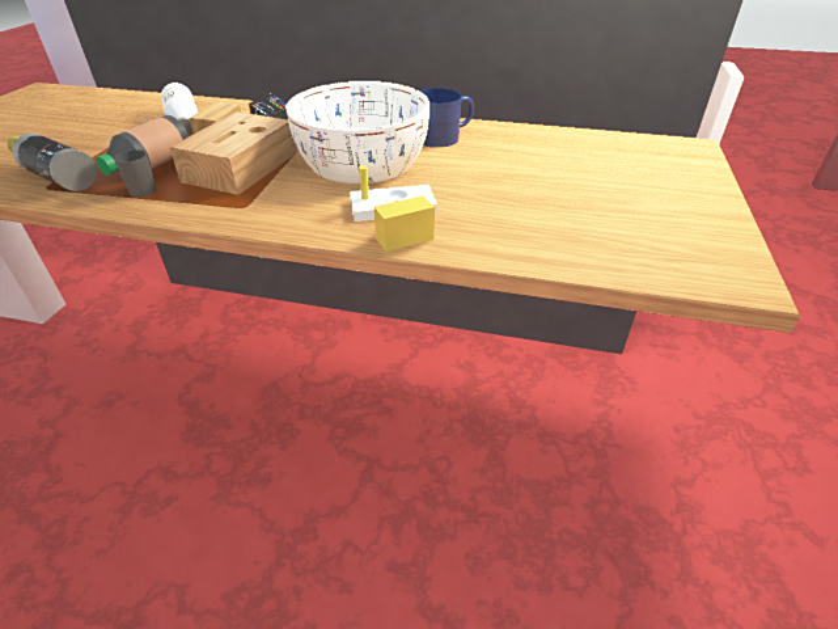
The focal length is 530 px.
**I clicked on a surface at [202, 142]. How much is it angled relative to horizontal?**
0°

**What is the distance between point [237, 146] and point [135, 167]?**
0.152 m

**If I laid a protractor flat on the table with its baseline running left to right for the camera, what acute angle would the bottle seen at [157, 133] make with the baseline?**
62°

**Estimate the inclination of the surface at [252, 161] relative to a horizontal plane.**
90°

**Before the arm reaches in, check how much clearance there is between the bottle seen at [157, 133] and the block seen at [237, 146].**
0.047 m

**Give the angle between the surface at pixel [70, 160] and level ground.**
89°

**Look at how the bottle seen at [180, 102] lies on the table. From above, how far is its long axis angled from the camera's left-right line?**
66°

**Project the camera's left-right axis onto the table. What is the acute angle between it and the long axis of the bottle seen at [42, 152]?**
34°

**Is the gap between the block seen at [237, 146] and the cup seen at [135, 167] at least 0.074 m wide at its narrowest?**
no

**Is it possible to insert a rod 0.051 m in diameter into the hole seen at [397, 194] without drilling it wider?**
no

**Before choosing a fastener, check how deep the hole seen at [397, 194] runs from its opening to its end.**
0.009 m

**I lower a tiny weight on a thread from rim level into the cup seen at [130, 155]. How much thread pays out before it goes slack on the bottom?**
0.050 m

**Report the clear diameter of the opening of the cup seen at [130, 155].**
0.044 m

